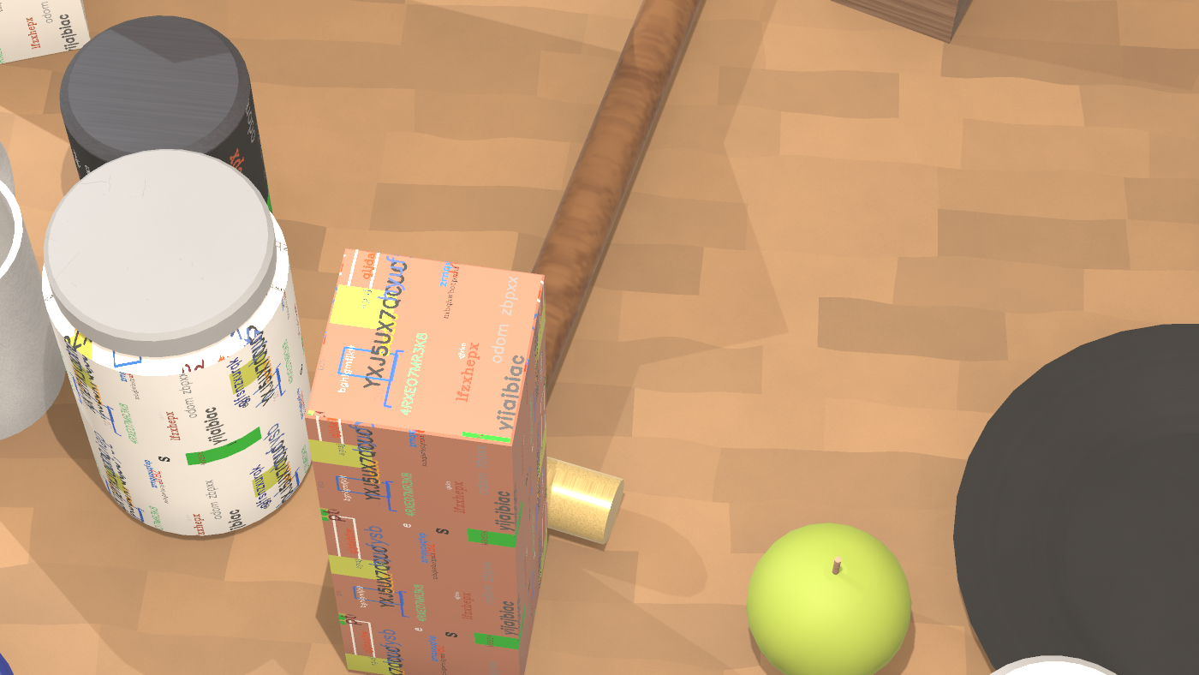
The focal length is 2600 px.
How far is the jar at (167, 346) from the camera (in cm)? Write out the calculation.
True size ~ 8.7 cm
Opposite edges: (68, 378), (295, 306)
Size in the image = sqrt((295 - 68)**2 + (378 - 306)**2) = 238 px
Depth = focal length * true size / size in the image = 2600 * 8.7 / 238 = 95.0 cm
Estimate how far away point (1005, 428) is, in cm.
104.7
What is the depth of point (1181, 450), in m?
1.054
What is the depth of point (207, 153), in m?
1.001
